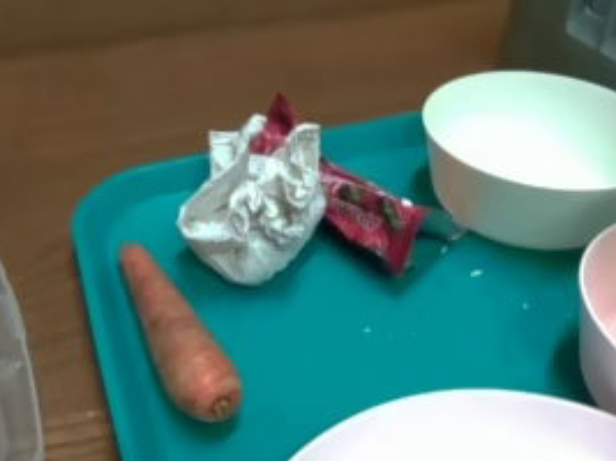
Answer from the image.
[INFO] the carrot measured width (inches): 1
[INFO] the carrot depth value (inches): 11
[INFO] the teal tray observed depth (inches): 13
